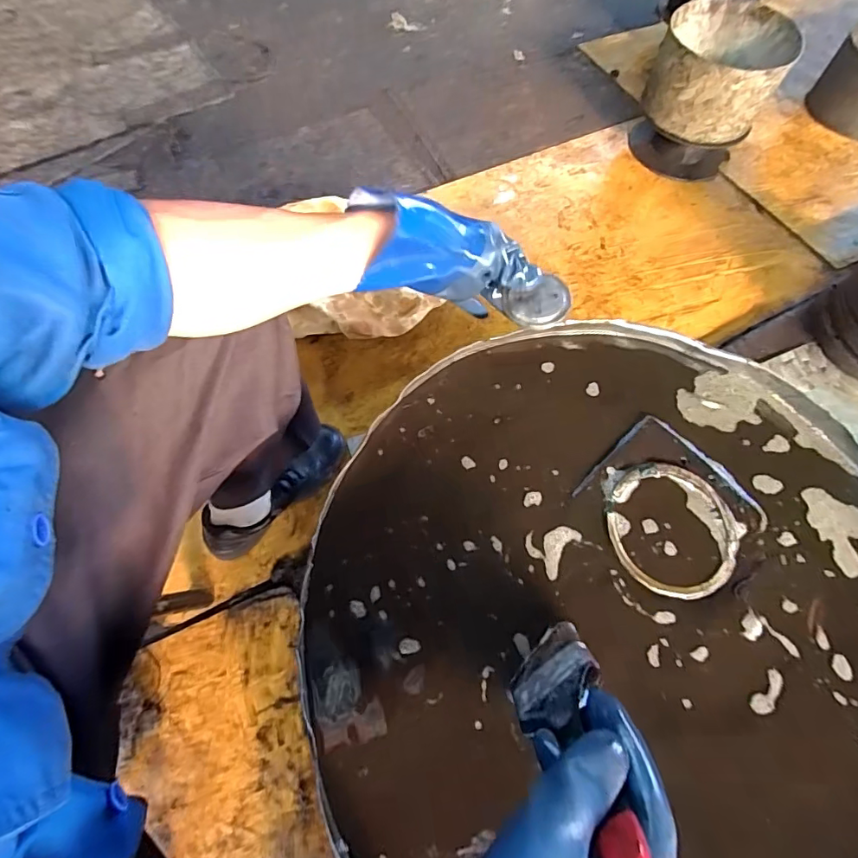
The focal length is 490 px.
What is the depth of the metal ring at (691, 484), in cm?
47.0
